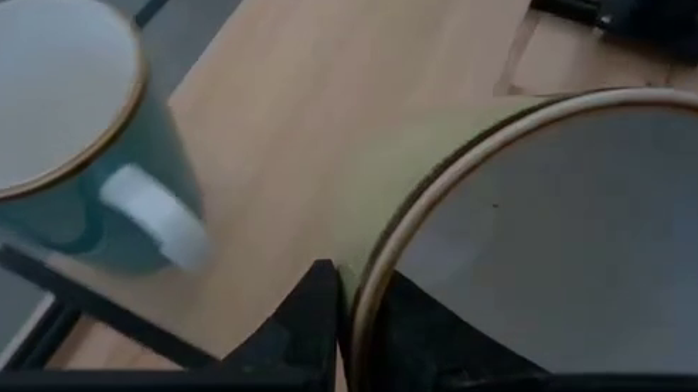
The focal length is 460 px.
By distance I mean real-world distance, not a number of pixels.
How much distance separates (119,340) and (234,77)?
232mm

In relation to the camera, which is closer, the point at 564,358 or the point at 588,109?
the point at 588,109

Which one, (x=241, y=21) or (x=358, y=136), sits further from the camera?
(x=241, y=21)

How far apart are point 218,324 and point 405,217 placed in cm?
17.8

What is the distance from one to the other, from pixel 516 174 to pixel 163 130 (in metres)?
0.13

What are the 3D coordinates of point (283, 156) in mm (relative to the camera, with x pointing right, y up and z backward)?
(-40, 24, -279)

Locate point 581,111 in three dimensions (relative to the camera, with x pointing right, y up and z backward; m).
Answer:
(0.046, 0.017, -0.094)

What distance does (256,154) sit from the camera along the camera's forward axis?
0.28 meters

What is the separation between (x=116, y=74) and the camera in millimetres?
154

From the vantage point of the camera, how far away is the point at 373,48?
12.57 inches

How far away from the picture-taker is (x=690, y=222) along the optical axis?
12.7 centimetres

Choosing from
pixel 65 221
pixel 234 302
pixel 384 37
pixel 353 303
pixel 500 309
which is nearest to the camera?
pixel 353 303

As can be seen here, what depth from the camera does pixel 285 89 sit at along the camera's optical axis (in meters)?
0.30

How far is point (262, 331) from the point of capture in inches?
2.72

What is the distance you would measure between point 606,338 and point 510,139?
8.7 cm

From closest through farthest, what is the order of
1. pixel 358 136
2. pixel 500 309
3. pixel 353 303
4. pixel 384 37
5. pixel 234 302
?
pixel 353 303 → pixel 500 309 → pixel 234 302 → pixel 358 136 → pixel 384 37

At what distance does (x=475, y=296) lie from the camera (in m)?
0.14

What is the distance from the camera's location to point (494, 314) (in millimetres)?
139

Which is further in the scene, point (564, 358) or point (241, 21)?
point (241, 21)

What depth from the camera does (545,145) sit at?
122 millimetres

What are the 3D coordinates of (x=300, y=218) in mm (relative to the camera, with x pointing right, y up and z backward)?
(-28, -13, -261)

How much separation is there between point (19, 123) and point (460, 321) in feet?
0.49

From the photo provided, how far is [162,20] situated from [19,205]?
60.95 inches
